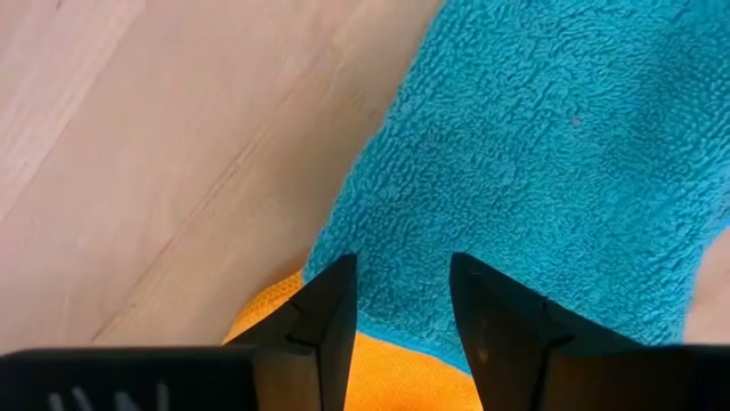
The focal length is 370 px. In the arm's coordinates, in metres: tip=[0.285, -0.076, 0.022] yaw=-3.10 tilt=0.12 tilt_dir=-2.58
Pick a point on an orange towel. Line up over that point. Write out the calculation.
Orange towel: at (402, 380)
Going straight down, the gripper lands at: (392, 249)
Gap right in the picture ~ 0.006 m
Gap up in the picture ~ -0.064 m
Picture right, in the arm's axes = (cos(yaw), sin(yaw)) = (cos(-3.10), sin(-3.10)) = (-0.999, -0.042)
Picture up, in the arm's axes = (-sin(yaw), cos(yaw)) = (0.042, -0.999)
Move = gap right * picture right + gap up * picture up = 0.006 * (-0.999, -0.042) + (-0.064) * (0.042, -0.999) = (-0.009, 0.064) m
Goal = tip + move = (0.285, -0.076) + (-0.009, 0.064) = (0.276, -0.012) m
Length of the move = sqrt((-0.009)**2 + 0.064**2) = 0.065 m
Lined up before moving (within 0.02 m)? 0.065 >= 0.02, so no
